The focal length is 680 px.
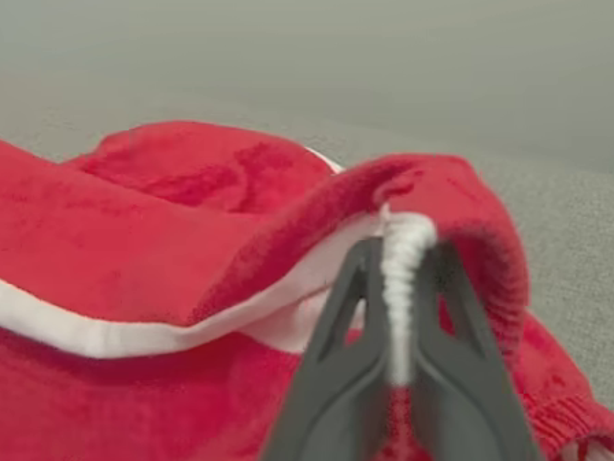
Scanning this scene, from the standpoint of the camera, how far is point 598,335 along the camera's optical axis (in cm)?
23.0

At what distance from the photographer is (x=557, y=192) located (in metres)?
0.309

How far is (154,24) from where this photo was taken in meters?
0.743

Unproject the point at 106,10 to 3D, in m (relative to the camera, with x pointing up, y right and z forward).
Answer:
(0.249, -0.228, 0.767)

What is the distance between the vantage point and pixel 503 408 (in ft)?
0.229

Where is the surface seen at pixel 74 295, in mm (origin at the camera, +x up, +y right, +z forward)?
(-16, -59, 185)

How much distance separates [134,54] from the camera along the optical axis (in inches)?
31.17

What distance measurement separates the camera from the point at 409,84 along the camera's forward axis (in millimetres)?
623

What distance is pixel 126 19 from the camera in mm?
762

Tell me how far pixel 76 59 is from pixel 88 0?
0.315ft

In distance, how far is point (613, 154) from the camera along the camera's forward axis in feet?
1.828

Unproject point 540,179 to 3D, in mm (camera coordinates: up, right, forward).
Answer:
(24, 114, 322)

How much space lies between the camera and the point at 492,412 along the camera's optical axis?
0.228 feet
